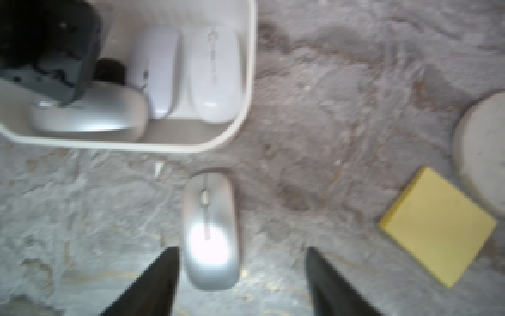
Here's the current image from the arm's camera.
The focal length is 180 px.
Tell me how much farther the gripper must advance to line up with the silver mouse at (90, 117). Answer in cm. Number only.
10.0
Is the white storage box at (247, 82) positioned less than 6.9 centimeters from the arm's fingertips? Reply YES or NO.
NO.
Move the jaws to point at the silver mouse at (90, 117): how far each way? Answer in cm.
left: 14.5 / up: 4.4
